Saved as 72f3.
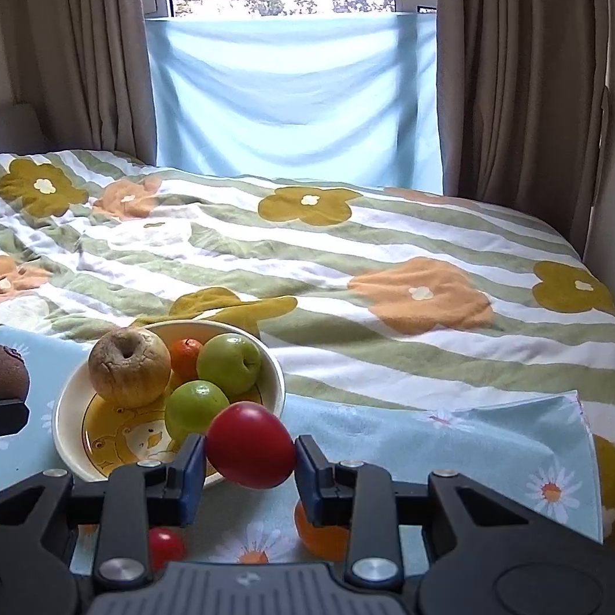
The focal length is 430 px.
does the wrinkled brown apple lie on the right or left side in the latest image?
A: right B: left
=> B
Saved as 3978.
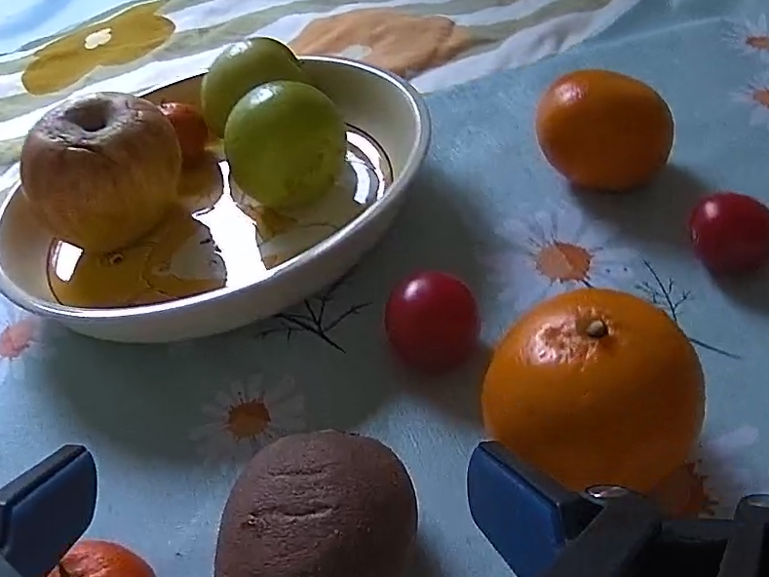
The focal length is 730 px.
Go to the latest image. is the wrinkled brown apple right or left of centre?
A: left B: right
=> A
